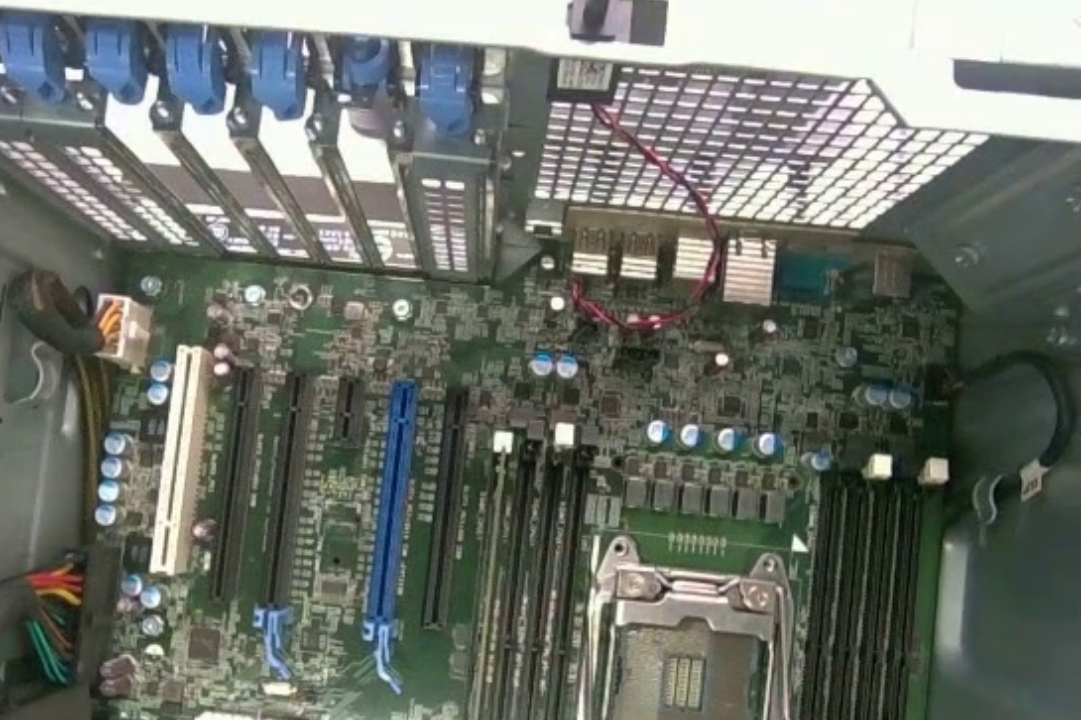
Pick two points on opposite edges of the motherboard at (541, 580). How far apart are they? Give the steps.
Real size ≈ 30.9 cm
Opposite edges: (125, 574), (932, 586)
Size in the image = √((932 − 125)² + (586 − 574)²) = 807 px
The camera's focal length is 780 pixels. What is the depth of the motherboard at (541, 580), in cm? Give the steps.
Distance = focal length × real size / size in the image = 780 × 30.9 / 807 = 29.9 cm
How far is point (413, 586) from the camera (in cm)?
30.2
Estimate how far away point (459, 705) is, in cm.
29.8
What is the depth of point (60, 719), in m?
0.26
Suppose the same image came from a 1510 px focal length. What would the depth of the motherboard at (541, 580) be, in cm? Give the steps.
Distance = focal length × real size / size in the image = 1510 × 30.9 / 807 = 57.8 cm
